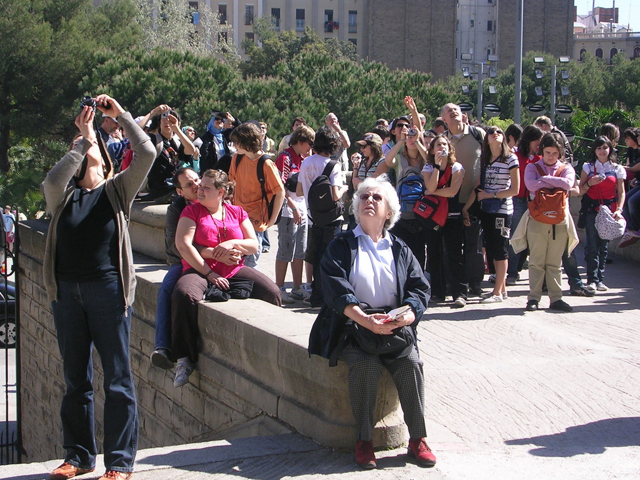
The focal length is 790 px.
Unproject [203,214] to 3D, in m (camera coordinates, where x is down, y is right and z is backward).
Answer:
(-0.20, -0.93, -6.33)

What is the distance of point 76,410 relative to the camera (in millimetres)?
4313

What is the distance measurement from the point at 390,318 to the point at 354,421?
0.66 m

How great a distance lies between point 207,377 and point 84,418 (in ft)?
6.00

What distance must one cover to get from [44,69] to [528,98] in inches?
1699

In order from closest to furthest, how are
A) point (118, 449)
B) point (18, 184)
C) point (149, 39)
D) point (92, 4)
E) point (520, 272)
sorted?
point (118, 449) < point (520, 272) < point (18, 184) < point (92, 4) < point (149, 39)

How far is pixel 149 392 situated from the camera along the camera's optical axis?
24.2ft

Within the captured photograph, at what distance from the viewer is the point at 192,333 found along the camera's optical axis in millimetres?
6188

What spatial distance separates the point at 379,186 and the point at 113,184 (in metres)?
1.59

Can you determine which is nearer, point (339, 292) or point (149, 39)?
point (339, 292)

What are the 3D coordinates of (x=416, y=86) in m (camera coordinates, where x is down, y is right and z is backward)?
(-7.38, 4.63, -38.08)

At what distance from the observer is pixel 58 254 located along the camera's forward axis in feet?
13.8

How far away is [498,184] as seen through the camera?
8.20m

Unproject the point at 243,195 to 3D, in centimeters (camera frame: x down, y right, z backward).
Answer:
(-43, -74, -767)

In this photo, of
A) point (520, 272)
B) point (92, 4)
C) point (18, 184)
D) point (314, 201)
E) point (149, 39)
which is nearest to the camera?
point (314, 201)

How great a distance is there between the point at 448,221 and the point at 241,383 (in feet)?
11.6

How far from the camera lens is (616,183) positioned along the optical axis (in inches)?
366

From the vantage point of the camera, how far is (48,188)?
405 centimetres

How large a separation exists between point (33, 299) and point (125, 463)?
284 inches

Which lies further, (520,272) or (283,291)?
(520,272)

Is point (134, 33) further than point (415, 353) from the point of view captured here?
Yes

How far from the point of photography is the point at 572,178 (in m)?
8.10

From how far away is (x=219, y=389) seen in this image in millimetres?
5908
